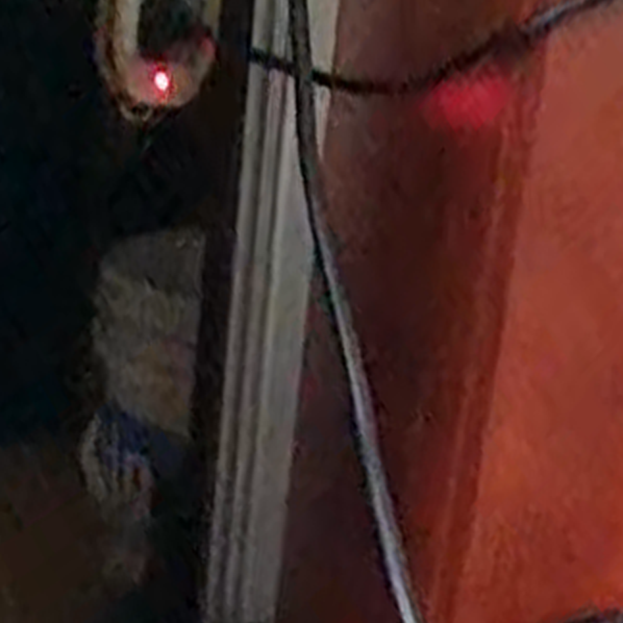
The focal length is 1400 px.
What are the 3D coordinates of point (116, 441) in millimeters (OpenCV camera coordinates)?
(-162, 108, 1157)

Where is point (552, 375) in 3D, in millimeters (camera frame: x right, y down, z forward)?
(94, 26, 552)

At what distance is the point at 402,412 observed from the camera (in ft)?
2.066

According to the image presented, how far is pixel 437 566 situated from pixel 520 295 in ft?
0.389

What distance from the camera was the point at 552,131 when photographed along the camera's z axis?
51.2 cm

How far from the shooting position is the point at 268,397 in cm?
77.1

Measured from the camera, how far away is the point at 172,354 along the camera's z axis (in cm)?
109.9

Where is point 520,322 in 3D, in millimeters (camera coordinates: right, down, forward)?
(79, 5, 539)

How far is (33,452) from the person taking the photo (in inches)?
50.14

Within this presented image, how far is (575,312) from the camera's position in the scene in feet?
1.789

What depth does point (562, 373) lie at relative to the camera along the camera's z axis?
21.79 inches

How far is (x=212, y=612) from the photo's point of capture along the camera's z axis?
79.1 cm

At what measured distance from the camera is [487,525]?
56.3 cm
